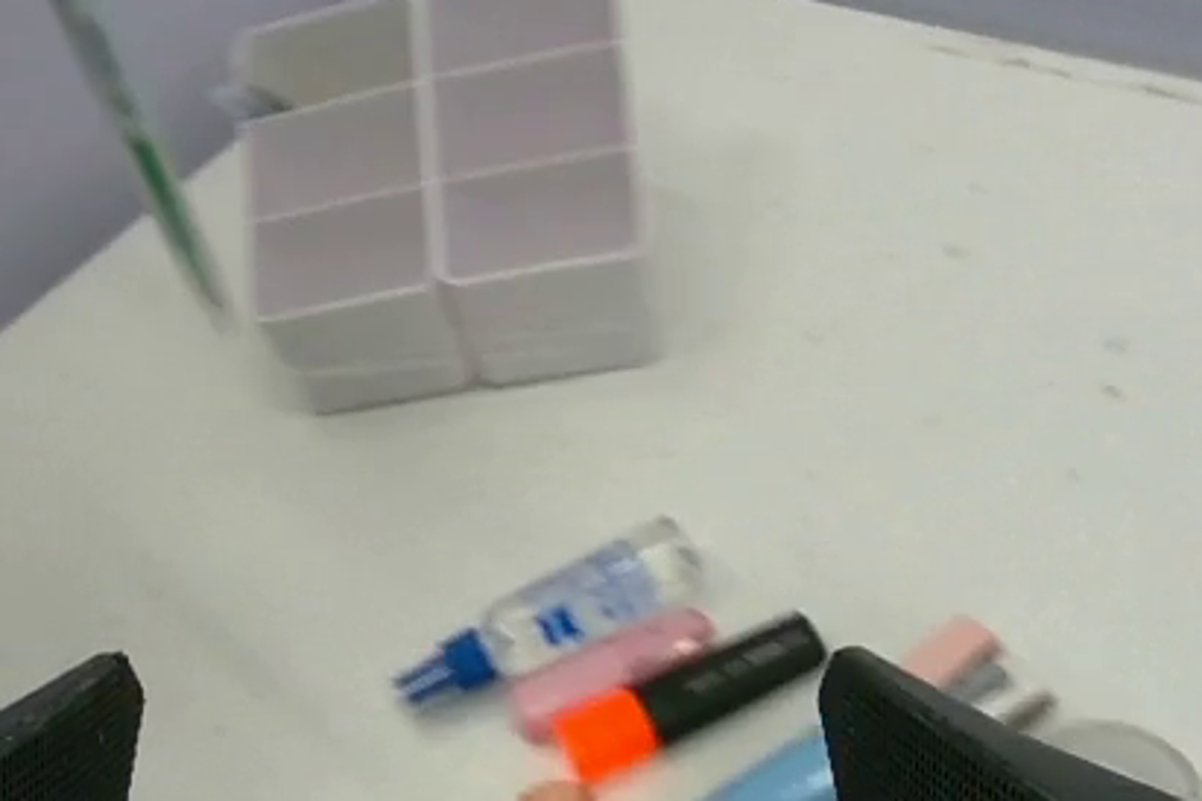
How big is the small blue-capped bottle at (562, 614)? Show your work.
Real span: about 12.9 cm
Edges: (401, 695), (694, 549)
Span in pixels = sqrt((694 - 401)^2 + (695 - 549)^2) = 327 px
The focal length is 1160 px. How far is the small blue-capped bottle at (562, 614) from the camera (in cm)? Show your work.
Distance from the camera = focal length * real span / span in pixels = 1160 * 12.9 / 327 = 45.8 cm
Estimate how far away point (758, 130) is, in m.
0.641
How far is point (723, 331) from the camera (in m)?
0.555
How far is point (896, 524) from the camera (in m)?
0.465
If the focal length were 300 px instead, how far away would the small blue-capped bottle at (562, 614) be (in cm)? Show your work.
Distance from the camera = focal length * real span / span in pixels = 300 * 12.9 / 327 = 11.8 cm
